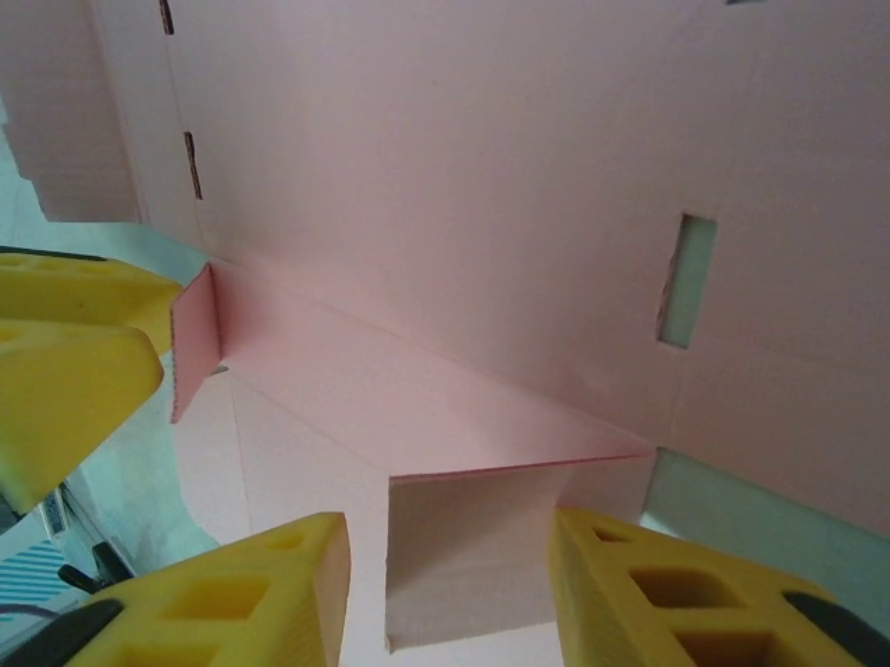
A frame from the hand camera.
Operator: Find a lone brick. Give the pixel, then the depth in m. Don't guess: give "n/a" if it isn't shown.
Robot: n/a
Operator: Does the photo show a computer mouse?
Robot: No
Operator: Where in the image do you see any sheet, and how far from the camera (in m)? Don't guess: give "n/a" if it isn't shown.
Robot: column 445, row 179, 0.105 meters
